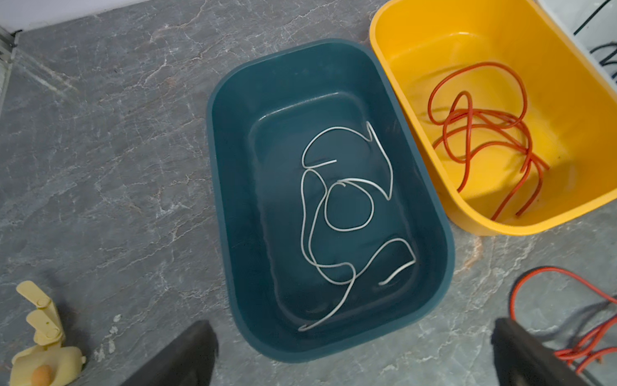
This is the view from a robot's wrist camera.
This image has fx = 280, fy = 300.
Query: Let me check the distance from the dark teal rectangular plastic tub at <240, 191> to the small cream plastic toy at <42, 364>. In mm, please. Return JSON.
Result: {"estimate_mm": 194}
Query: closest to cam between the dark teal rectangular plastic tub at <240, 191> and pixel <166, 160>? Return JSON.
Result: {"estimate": "dark teal rectangular plastic tub at <240, 191>"}
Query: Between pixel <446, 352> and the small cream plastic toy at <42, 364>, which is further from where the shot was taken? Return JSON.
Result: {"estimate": "small cream plastic toy at <42, 364>"}
